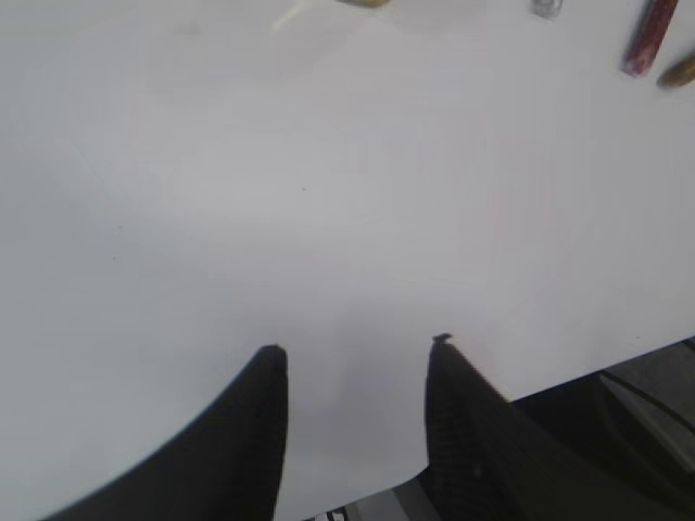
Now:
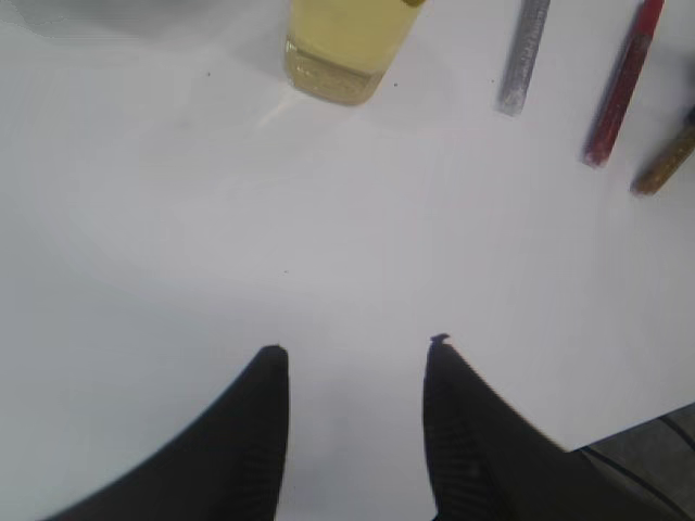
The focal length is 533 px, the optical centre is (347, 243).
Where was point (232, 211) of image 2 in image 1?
[247, 125]
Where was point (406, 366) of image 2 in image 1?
[428, 286]
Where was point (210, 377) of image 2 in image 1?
[229, 295]
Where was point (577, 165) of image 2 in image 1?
[616, 74]
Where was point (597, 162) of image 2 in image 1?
[639, 70]
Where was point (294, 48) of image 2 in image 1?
out of view
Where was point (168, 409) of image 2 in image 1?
[189, 327]
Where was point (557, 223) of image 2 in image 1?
[592, 137]
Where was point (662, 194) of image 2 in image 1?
out of view
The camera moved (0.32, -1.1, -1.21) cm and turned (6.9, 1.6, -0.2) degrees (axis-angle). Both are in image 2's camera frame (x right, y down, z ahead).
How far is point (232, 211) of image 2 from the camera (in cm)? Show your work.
In image 1: (247, 125)
Lens distortion: small
Without the rotation = (247, 125) rotated by (-6.9, -1.6, 0.2) degrees = (234, 190)
Parallax in y = 190 - 211 = -21 px
Pixels from centre = 190 - 243 = -53 px
Depth = (focal length * move down - pixels from centre * move ahead) / parallax = (533 * (-1.1) - (-53) * (-1.21)) / (-21) = (-586.3 - 64.13) / (-21) = -650.43 / (-21) = 31.0 cm
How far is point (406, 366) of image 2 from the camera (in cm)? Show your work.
In image 1: (428, 286)
Lens distortion: small
Without the rotation = (428, 286) rotated by (-6.9, -1.6, 0.2) degrees = (414, 352)
Parallax in y = 352 - 366 = -14 px
Pixels from centre = 352 - 243 = 109 px
Depth = (focal length * move down - pixels from centre * move ahead) / parallax = (533 * (-1.1) - 109 * (-1.21)) / (-14) = (-586.3 - (-131.89)) / (-14) = -454.41 / (-14) = 32.5 cm
